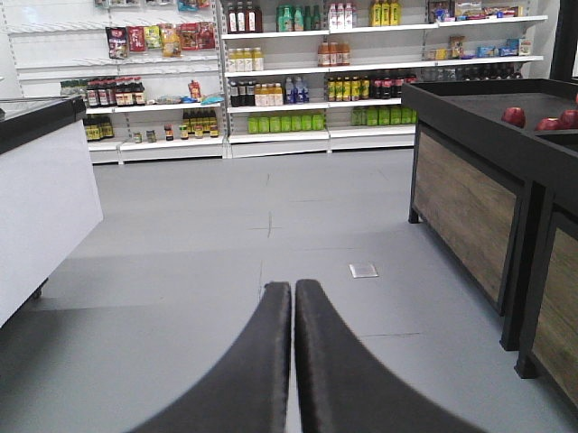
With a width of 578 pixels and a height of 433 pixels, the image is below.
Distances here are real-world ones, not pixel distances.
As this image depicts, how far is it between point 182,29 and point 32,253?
10.135 feet

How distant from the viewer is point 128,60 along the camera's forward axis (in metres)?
4.048

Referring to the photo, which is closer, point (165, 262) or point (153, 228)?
point (165, 262)

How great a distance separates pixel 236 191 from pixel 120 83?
5.424 feet

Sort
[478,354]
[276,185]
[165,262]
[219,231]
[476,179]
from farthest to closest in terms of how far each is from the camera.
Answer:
[276,185], [219,231], [165,262], [476,179], [478,354]

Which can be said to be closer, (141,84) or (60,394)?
(60,394)

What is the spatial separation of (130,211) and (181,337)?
144.7cm

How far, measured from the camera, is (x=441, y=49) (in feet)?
12.902

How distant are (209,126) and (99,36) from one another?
4.018 ft

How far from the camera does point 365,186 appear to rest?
3.126 metres

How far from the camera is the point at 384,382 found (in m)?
0.081

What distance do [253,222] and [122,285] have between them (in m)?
0.846

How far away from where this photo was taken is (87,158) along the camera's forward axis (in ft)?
5.814

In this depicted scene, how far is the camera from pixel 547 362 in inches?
48.07

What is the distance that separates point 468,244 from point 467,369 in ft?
1.667

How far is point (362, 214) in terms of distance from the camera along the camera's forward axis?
2653 mm

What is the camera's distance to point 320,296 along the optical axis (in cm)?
12.1

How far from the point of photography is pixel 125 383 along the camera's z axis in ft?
4.752

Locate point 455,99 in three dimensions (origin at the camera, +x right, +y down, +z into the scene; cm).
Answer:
(81.6, -49.7, 217.8)

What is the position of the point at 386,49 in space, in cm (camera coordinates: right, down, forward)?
(90.6, -138.9, 407.6)

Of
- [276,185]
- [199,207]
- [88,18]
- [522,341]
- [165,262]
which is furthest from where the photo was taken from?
[88,18]

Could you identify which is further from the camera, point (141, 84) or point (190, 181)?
point (141, 84)

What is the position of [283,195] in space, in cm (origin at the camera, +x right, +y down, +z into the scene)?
(-2.7, -4.5, 303.3)
